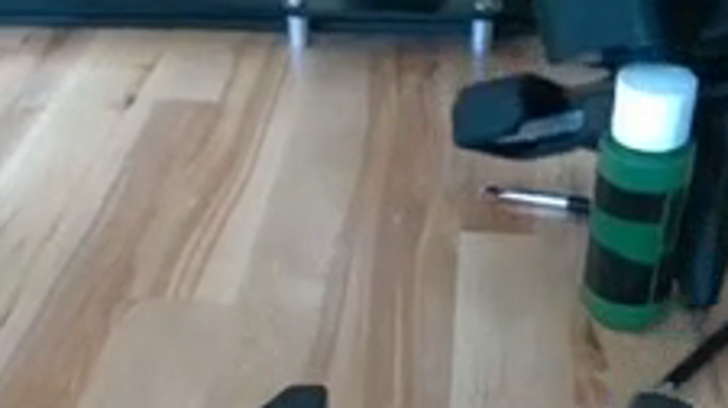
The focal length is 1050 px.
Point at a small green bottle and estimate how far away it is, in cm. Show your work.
Position in the image: (645, 150)
Endpoints: (621, 330), (658, 67)
Apparent size = √((658 - 621)² + (330 - 67)²) = 266 px
Actual size ≈ 10.1 cm
Distance = focal length × actual size / apparent size = 1050 × 10.1 / 266 = 39.9 cm
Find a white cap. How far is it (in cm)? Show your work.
Position in the image: (658, 85)
Endpoints: (655, 66), (655, 150)
Apparent size = 150 - 66 = 84 px
Actual size ≈ 2.9 cm
Distance = focal length × actual size / apparent size = 1050 × 2.9 / 84 = 36.2 cm
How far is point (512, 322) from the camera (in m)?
0.408
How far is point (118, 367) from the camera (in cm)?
39.1
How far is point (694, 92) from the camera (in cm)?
36.2
